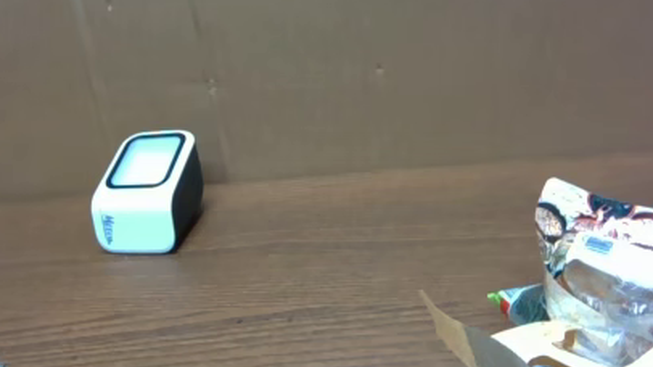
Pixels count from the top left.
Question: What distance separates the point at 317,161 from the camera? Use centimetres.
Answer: 64.3 cm

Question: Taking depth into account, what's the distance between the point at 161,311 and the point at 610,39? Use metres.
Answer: 0.517 m

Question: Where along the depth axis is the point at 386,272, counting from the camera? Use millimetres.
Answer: 443 mm

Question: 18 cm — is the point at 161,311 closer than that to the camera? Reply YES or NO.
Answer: NO

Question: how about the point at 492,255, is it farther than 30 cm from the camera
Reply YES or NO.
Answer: YES

